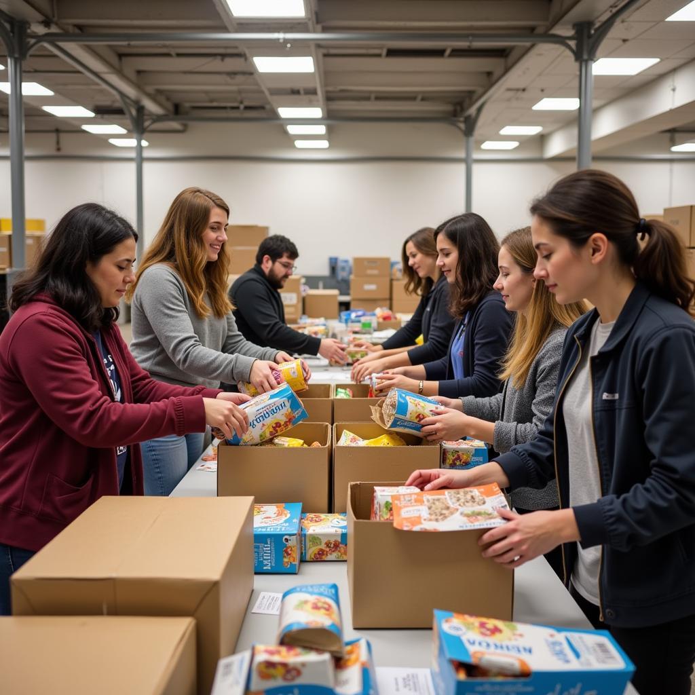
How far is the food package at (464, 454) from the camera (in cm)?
181.4
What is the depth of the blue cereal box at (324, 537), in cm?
152.5
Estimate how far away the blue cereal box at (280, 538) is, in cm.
146.1
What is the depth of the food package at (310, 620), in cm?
95.2
